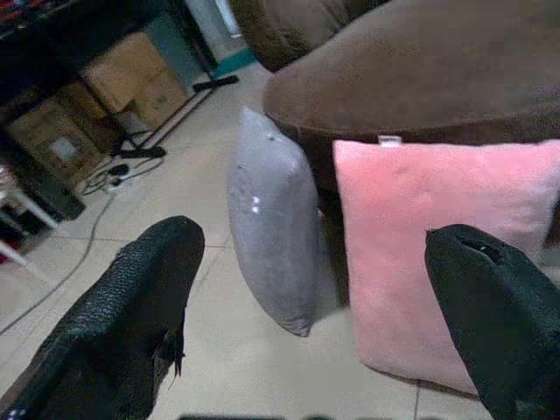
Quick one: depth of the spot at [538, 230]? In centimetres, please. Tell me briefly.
About 41.4 cm from the camera.

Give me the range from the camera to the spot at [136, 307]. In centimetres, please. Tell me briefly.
6.5 cm from the camera.

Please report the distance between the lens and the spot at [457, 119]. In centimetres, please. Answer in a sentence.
It's roughly 45.2 cm from the lens.

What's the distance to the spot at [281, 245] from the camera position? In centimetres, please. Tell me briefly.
Close to 63.0 cm.

